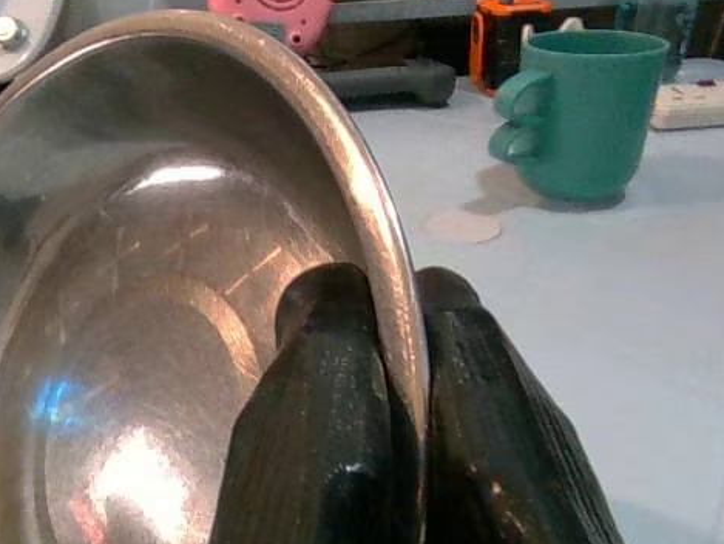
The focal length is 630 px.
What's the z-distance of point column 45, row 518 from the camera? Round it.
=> I'd say 16cm.
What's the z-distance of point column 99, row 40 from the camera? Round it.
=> I'd say 12cm.
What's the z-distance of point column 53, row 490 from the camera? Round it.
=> I'd say 16cm.
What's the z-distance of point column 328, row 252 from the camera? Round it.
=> I'd say 12cm.
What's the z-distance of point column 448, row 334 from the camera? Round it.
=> I'd say 7cm.
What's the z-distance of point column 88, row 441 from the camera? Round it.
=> I'd say 15cm.
